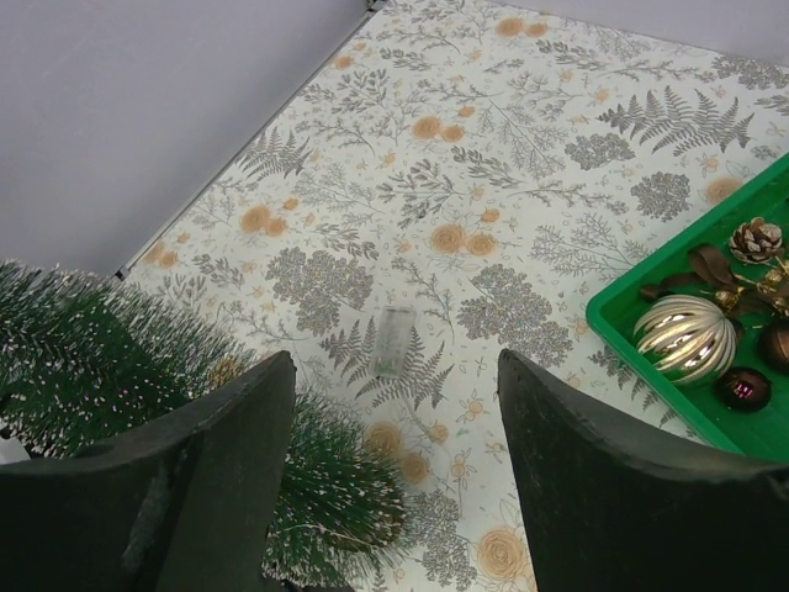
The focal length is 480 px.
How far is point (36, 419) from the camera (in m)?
0.23
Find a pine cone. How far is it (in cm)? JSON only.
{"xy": [755, 243], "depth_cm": 42.0}
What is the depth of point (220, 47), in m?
0.72
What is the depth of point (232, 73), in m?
0.75
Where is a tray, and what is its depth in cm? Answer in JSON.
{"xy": [755, 434], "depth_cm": 38.6}
